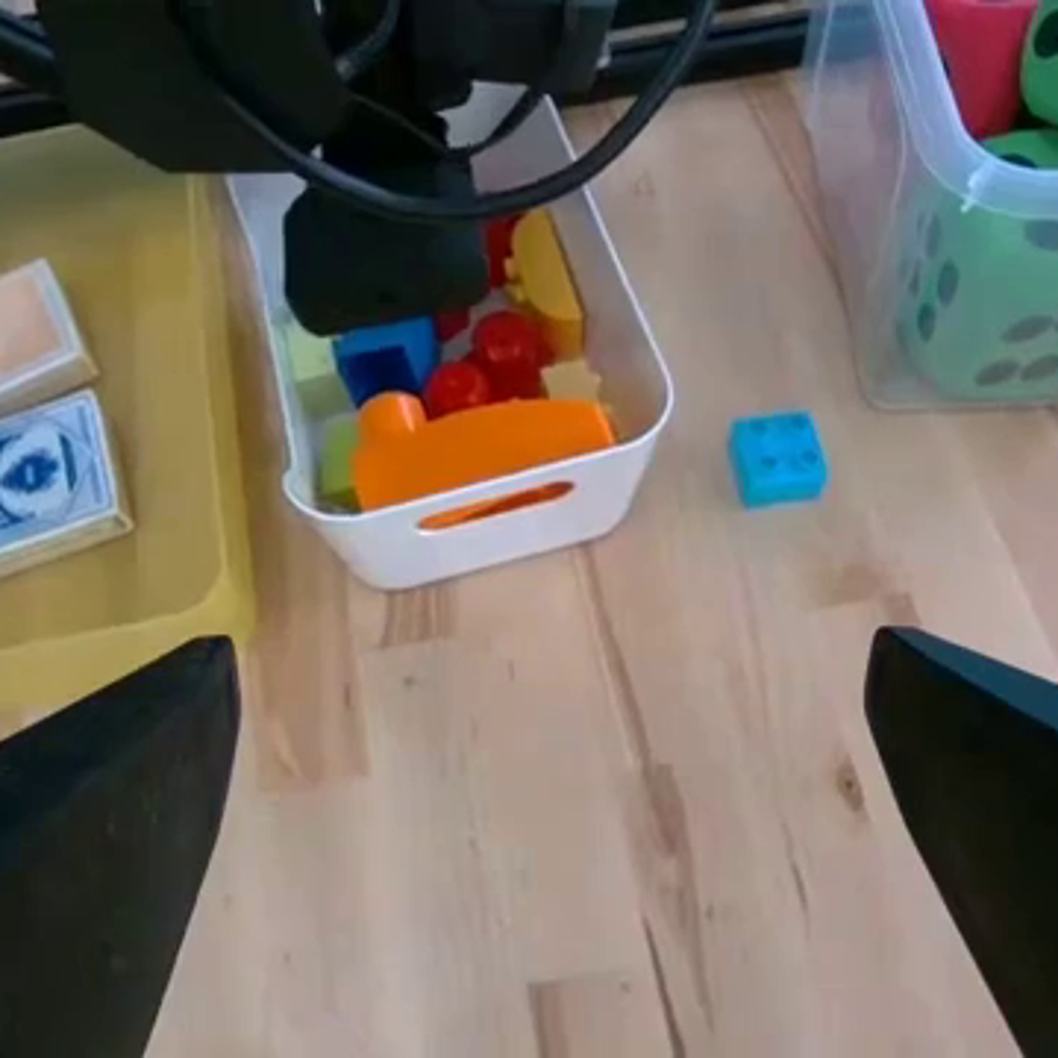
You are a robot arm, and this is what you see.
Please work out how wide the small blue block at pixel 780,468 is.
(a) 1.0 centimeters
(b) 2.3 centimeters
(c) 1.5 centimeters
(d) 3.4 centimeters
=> d
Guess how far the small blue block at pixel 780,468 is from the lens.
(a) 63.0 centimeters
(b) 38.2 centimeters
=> b
